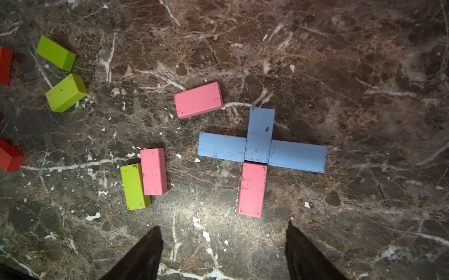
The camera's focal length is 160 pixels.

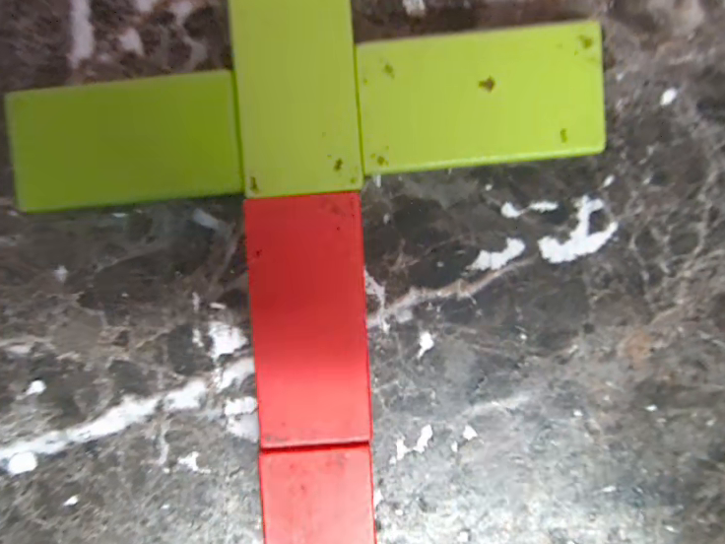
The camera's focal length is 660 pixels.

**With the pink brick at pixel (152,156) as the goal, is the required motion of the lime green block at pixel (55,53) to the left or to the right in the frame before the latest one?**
Right

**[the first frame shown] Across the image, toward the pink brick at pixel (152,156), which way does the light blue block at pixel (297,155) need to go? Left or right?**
Left

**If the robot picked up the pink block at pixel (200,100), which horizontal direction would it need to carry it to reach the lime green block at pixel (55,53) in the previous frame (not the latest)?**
Left

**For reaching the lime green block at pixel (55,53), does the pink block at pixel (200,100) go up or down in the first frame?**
Up

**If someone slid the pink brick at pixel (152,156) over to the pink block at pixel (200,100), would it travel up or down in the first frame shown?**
Up

